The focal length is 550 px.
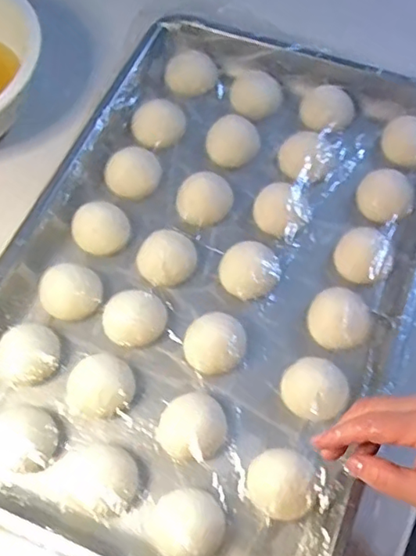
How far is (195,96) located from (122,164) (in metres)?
0.130

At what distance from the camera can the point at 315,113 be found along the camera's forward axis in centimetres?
66.3

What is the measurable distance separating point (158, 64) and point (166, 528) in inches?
20.68

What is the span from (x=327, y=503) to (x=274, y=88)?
1.515 ft

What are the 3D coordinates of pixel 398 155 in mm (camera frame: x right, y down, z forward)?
(219, -141, 637)

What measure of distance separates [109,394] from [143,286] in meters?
0.128

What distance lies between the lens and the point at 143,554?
449 mm

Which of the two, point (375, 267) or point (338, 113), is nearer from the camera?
point (375, 267)

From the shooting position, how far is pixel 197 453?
47.4cm

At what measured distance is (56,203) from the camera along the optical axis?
0.594 meters

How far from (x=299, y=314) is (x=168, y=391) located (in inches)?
6.09

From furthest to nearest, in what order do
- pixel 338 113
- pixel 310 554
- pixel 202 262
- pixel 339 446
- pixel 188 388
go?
pixel 338 113 > pixel 202 262 > pixel 188 388 > pixel 310 554 > pixel 339 446

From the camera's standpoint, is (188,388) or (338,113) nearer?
(188,388)

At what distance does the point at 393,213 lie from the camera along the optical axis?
0.592m

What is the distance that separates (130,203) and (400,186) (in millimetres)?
295

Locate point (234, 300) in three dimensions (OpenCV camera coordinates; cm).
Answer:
(2.7, 2.3, 57.4)

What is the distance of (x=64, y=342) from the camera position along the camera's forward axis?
562mm

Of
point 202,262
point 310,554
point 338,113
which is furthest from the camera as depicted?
point 338,113

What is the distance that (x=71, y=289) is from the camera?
55.2 cm

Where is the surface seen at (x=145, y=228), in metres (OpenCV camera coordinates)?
(-0.070, -0.055, 0.633)

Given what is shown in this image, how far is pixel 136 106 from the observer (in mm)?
663

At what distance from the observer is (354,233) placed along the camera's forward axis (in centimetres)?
57.1

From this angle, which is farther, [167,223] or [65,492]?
[167,223]
